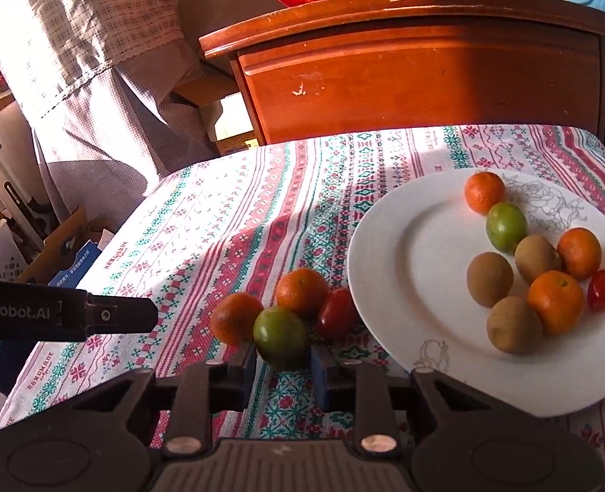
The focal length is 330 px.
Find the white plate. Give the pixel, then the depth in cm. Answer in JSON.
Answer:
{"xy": [410, 255], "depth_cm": 20.3}

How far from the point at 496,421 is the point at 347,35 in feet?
1.159

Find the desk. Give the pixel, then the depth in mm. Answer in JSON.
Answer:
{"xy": [204, 233], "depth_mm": 297}

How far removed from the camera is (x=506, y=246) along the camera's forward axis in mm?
177

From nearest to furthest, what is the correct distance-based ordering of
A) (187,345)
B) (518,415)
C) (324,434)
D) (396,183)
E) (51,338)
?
(518,415) → (51,338) → (324,434) → (187,345) → (396,183)

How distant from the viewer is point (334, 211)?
10.18 inches

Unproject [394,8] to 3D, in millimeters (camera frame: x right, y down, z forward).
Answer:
(93, -231, 254)

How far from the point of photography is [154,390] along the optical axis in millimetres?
79

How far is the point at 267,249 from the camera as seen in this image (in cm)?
25.1

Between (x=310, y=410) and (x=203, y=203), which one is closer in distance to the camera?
(x=310, y=410)

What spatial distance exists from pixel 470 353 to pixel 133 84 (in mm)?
567

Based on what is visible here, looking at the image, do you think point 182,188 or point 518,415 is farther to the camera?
point 182,188

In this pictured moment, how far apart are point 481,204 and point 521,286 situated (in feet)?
0.234

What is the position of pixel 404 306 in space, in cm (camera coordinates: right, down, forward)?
(5.4, 3.1, 16.8)

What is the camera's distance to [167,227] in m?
0.327

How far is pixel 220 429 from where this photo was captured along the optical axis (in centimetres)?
14.4

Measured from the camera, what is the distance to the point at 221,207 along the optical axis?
326 millimetres

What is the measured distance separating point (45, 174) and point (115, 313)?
0.601 metres

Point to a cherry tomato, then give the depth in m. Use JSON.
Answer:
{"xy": [336, 314], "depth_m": 0.172}

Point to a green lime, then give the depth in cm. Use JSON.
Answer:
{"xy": [280, 337], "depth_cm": 13.6}

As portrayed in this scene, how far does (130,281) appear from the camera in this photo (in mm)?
265
